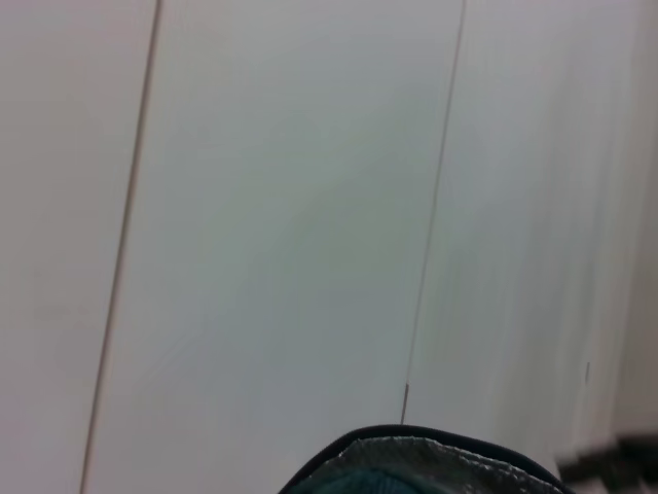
**Depth to the surface at x=588, y=424, please.**
About 1359 mm

**Depth to the surface at x=404, y=215, please.**
About 620 mm

**Depth to the surface at x=76, y=55, please.**
About 328 mm

**Depth to the surface at x=636, y=203, please.**
About 1480 mm

**Depth to the surface at x=179, y=296, please.**
About 403 mm

**Depth to the surface at x=614, y=303, please.**
About 1425 mm

**Camera-to-surface at x=319, y=419 range?**
About 545 mm

**Distance between the surface at x=319, y=419 and the surface at x=76, y=55 please**
About 352 mm

